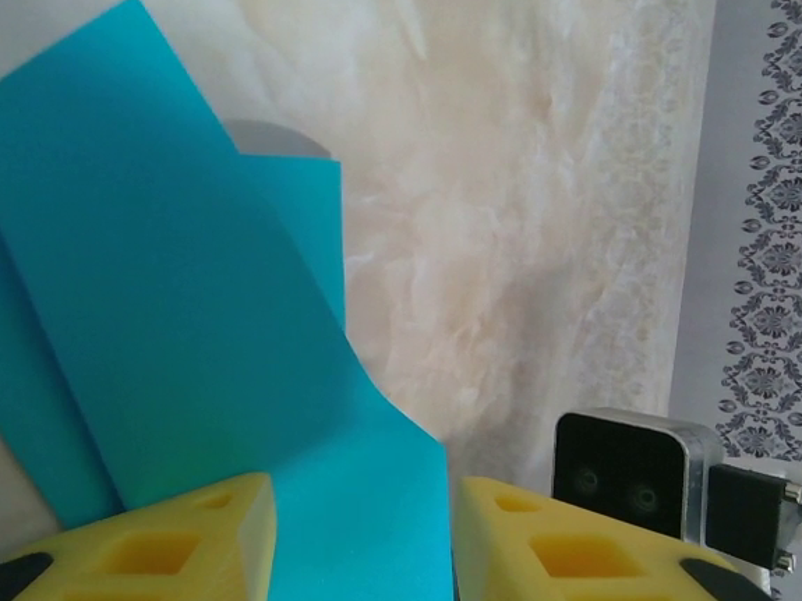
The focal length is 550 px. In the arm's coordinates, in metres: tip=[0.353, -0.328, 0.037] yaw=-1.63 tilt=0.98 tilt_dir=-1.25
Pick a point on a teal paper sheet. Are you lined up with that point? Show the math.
Teal paper sheet: pixel (208, 360)
Spot straight below the gripper: (326, 488)
Error right in the picture: about -0.022 m
Error up in the picture: about 0.028 m
Picture right, in the arm's axes = (cos(yaw), sin(yaw)) = (cos(-1.63), sin(-1.63)) = (-0.059, -0.998)
Picture up, in the arm's axes = (-sin(yaw), cos(yaw)) = (0.998, -0.059)
Move = error right * picture right + error up * picture up = -0.022 * (-0.059, -0.998) + 0.028 * (0.998, -0.059) = (0.029, 0.020) m
Target = tip + move = (0.353, -0.328) + (0.029, 0.020) = (0.382, -0.308) m
Length of the move = sqrt(0.029^2 + 0.020^2) = 0.035 m
Lined up (within 0.02 m)? 0.035 >= 0.02, so no
